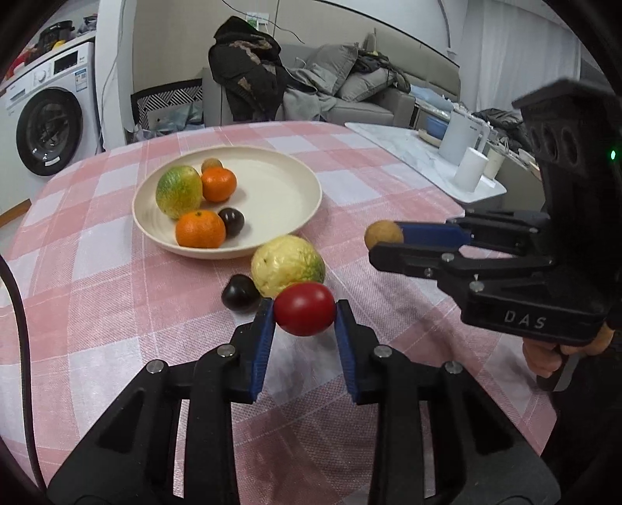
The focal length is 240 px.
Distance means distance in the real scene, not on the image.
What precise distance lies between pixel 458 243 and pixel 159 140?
48.4 cm

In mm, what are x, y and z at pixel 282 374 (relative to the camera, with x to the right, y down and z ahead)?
(-14, 82, 132)

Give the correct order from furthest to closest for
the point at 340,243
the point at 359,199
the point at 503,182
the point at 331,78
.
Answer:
1. the point at 331,78
2. the point at 503,182
3. the point at 359,199
4. the point at 340,243

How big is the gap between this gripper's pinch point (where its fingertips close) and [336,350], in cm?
4.7

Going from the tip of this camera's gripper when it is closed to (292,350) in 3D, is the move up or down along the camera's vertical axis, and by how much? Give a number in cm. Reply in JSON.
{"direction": "down", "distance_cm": 3.6}

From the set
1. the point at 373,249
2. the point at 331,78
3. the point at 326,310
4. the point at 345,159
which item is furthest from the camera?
the point at 331,78

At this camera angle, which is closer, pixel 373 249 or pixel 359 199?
pixel 373 249

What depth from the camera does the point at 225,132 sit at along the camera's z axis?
407mm

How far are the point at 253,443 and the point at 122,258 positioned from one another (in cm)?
18.5

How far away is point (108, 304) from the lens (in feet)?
0.451

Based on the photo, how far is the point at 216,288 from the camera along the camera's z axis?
17.1 centimetres

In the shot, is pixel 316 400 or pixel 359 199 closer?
pixel 316 400

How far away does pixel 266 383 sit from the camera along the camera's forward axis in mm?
126

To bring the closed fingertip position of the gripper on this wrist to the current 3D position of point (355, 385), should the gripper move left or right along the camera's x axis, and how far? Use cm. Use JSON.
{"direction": "right", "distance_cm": 1.8}

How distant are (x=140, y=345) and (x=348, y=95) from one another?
1.629 metres

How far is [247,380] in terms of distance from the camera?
69 mm

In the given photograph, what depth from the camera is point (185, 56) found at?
110.2cm

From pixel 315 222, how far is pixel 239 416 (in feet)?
0.618

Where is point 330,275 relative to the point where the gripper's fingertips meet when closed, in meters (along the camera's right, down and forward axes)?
(0.022, -0.008, 0.065)

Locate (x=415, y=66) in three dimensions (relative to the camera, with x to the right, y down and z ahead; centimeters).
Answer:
(116.7, -185.6, 179.5)

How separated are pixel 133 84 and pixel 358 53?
151.9 centimetres

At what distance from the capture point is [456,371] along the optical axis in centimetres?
6.2

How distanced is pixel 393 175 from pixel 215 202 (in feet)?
0.917

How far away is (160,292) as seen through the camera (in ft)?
0.518

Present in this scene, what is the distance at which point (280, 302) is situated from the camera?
114 millimetres

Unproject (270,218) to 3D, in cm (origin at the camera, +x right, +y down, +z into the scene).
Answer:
(-3.4, -2.4, 23.3)

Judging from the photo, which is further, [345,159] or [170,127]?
[170,127]
